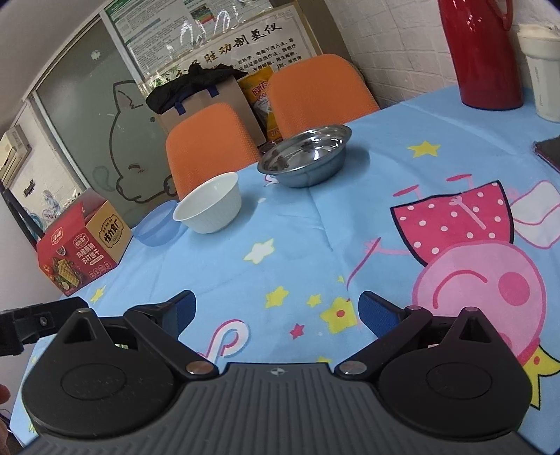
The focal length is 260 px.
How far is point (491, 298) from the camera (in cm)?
12.6
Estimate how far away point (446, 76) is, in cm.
50.3
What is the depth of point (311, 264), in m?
0.23
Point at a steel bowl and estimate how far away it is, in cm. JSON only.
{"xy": [314, 149], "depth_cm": 38.2}
